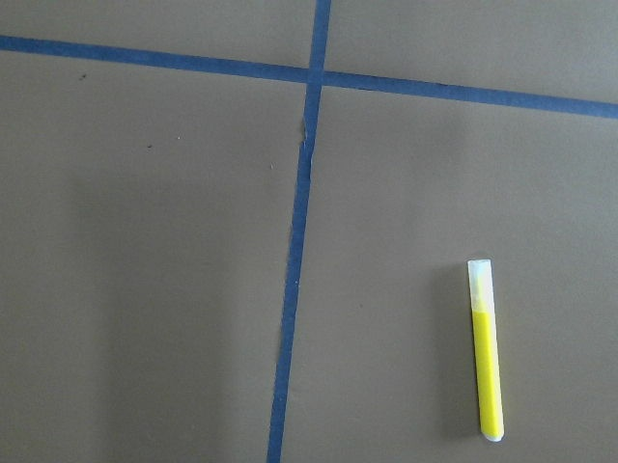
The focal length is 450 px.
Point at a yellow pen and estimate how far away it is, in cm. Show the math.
Location: (485, 350)
Endpoints: (479, 259), (493, 441)
Apparent span = sqrt((493 - 479)^2 + (441 - 259)^2) = 183 px
Real span ≈ 13.7 cm
Distance from the camera = focal length * real span / apparent span = 450 * 13.7 / 183 = 33.7 cm
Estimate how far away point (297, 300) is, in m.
0.32
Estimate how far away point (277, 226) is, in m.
0.32
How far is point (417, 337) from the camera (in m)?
0.33
